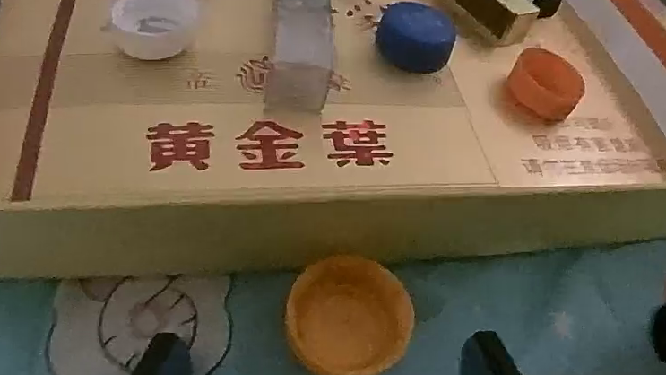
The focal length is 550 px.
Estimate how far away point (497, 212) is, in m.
0.136
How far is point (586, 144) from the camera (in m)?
0.198
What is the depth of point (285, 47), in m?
0.168
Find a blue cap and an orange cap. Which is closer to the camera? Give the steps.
Blue cap: pixel (416, 35), depth: about 19.4 cm
Orange cap: pixel (346, 310), depth: about 13.4 cm
Depths: 13.4 < 19.4
Closer to the camera: orange cap
